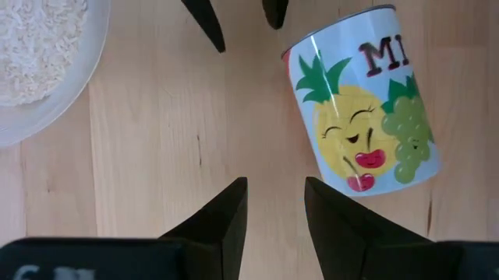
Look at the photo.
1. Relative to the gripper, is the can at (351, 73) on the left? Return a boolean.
false
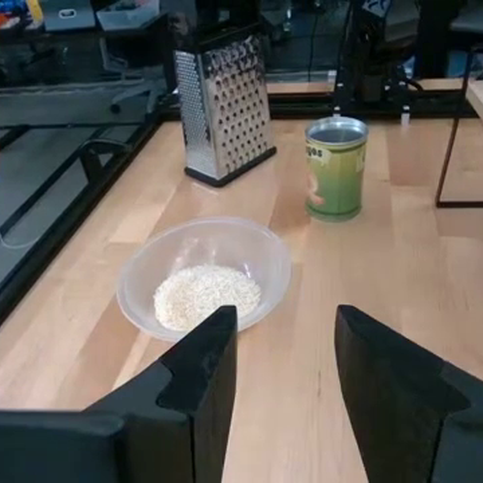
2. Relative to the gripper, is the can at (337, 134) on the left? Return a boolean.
false
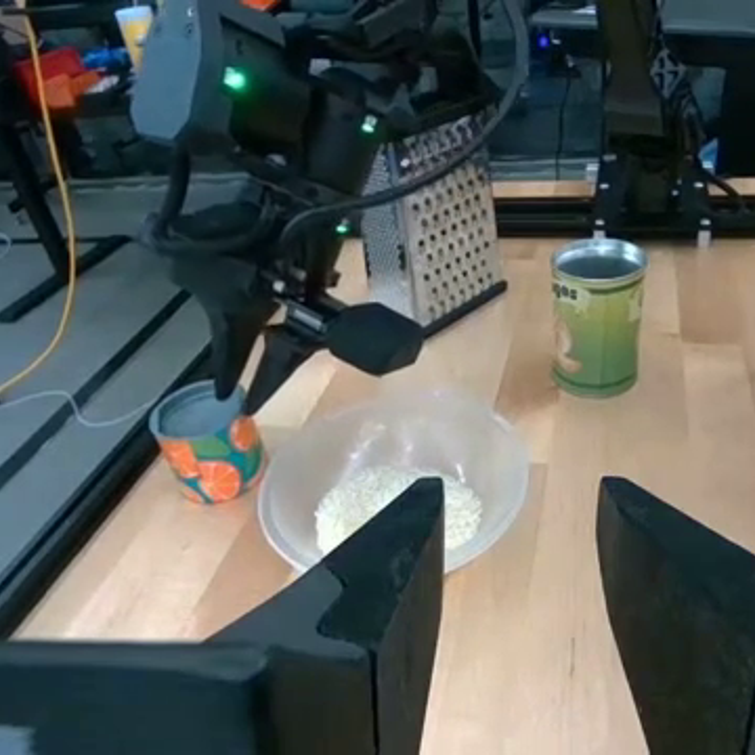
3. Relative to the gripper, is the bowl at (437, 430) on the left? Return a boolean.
true
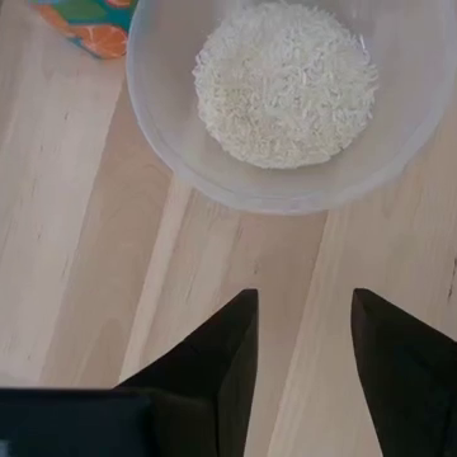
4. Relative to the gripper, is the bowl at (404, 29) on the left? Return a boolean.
false
